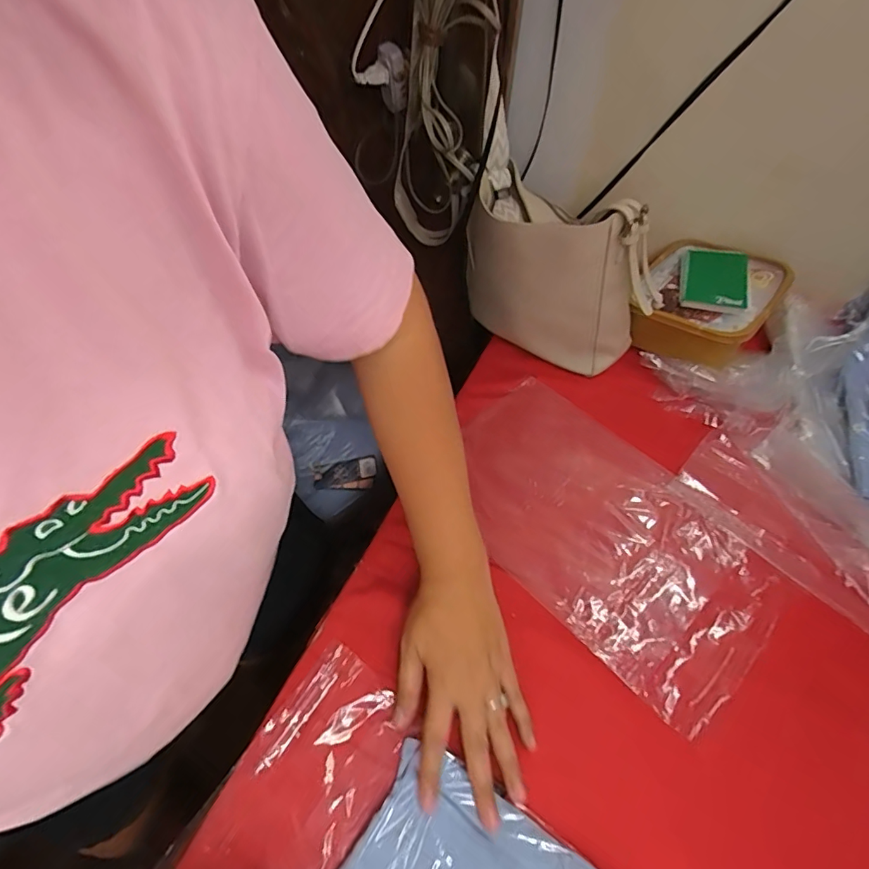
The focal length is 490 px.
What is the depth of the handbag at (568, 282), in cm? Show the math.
Edge pixels: (511, 163), (596, 375)
Physical span ≈ 29.3 cm
Apparent span = √((596 − 511)² + (375 − 163)²) = 228 px
Depth = focal length × physical span ÷ apparent span = 490 × 29.3 ÷ 228 = 63.0 cm
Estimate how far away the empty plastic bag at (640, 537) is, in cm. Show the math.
Edge pixels: (473, 418), (748, 672)
Physical span ≈ 41.2 cm
Apparent span = √((748 − 473)² + (672 − 418)²) = 374 px
Depth = focal length × physical span ÷ apparent span = 490 × 41.2 ÷ 374 = 54.0 cm
